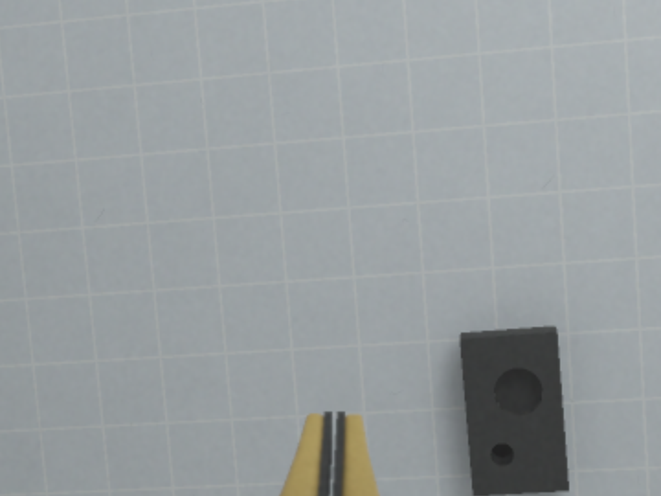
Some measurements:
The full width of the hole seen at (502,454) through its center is 0.9 centimetres.
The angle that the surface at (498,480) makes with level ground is 0 deg.
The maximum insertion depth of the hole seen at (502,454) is 1.3 centimetres.
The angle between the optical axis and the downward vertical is 10 deg.
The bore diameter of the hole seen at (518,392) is 1.8 centimetres.
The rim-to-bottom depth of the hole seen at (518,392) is 0.5 centimetres.
